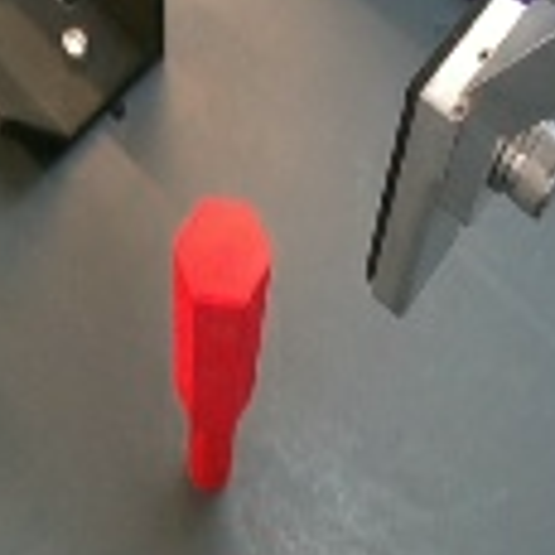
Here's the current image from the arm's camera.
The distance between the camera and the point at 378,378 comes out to 276 mm.
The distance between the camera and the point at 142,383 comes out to 265 mm.
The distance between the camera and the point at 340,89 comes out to 329 mm.
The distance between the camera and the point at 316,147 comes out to 315 mm.
